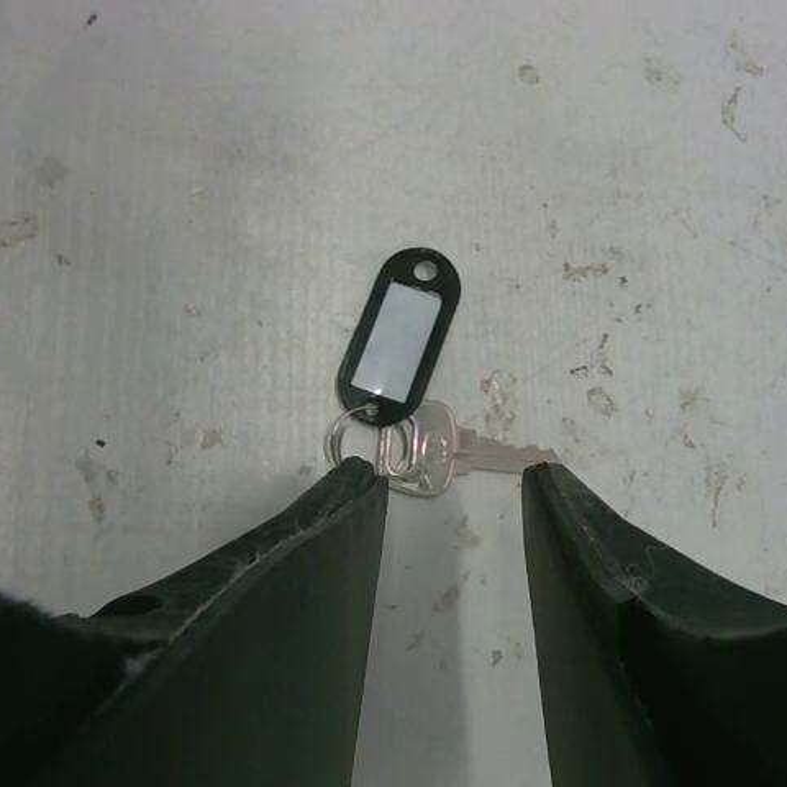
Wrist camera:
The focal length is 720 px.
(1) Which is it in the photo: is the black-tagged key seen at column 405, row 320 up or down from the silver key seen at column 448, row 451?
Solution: Up.
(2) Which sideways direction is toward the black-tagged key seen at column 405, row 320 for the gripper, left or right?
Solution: Left.
